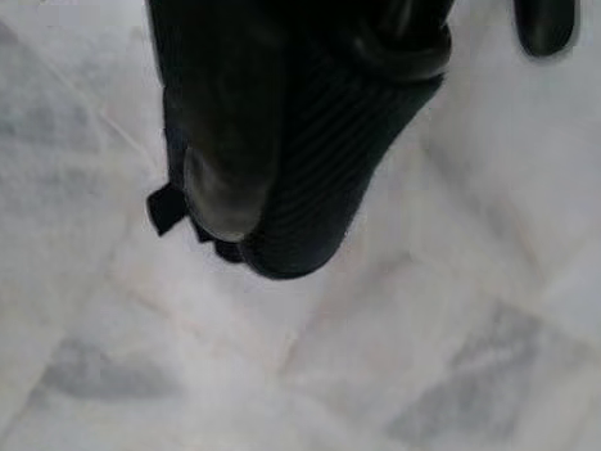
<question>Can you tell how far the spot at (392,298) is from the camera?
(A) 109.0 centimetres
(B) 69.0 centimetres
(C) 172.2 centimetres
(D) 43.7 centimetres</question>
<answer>B</answer>
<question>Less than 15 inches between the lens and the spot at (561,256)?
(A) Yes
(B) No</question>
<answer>B</answer>
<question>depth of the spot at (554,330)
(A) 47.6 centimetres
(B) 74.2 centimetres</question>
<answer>B</answer>
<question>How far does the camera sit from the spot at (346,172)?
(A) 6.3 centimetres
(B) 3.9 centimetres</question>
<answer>A</answer>
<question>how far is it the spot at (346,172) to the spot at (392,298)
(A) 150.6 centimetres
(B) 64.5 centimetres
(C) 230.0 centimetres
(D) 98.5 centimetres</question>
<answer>B</answer>
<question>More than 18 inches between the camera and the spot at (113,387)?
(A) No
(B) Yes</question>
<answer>B</answer>
